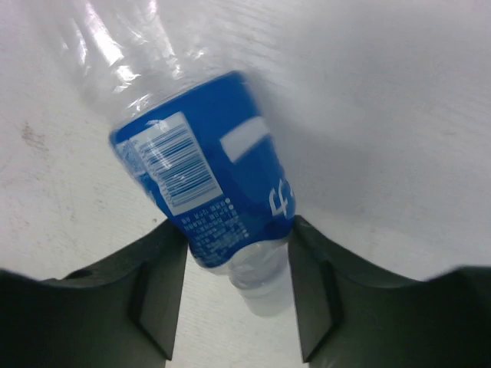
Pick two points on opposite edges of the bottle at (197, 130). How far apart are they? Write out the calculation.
Physical size ≈ 5.4 cm
Edges: (128, 172), (252, 98)
Size in the image = √((252 − 128)² + (172 − 98)²) = 144 px
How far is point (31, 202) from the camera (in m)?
0.204
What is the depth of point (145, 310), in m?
0.081
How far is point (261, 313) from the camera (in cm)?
21.2
